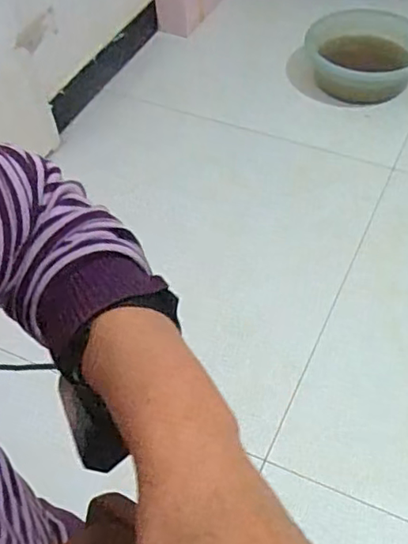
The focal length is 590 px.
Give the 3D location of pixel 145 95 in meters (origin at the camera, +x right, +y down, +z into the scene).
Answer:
(-0.142, -0.422, 1.498)

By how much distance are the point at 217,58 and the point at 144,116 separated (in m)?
0.276

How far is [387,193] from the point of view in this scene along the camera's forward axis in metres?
1.288

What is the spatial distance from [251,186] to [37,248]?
1.057 m

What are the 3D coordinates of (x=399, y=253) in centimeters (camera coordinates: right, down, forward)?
(38.5, -3.2, 117.3)

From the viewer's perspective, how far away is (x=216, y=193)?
1.363m

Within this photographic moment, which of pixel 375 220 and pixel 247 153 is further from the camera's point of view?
pixel 247 153

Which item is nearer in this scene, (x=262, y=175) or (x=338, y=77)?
(x=262, y=175)

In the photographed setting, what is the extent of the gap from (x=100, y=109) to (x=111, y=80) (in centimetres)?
8.2

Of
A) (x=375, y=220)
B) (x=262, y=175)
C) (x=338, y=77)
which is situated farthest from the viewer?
(x=338, y=77)

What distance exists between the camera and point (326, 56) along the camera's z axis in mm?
1509

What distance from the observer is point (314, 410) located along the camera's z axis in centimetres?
99.7

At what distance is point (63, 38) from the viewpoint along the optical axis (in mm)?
1292

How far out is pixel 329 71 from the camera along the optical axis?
4.918ft

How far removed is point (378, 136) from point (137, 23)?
0.676m

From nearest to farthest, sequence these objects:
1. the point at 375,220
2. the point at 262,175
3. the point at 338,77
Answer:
the point at 375,220 < the point at 262,175 < the point at 338,77

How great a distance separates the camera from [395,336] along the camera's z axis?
40.73 inches

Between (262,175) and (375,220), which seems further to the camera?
(262,175)

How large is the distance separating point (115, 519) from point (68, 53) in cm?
117.1

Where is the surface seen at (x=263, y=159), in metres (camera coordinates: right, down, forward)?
(0.136, -0.250, 1.385)

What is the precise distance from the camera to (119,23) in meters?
1.433

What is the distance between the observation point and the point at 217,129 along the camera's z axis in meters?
1.454

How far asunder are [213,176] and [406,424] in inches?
27.83
